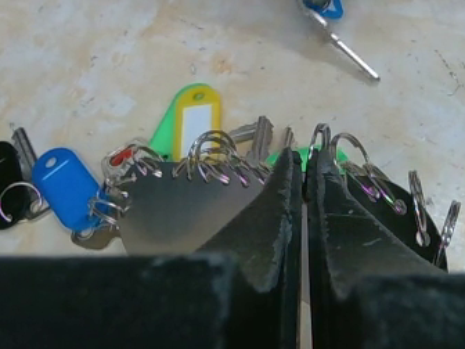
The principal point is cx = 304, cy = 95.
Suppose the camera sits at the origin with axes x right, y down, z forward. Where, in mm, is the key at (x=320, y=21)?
(8, -39, 285)
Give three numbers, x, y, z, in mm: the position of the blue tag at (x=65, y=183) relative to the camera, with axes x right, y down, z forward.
(-111, 41, 250)
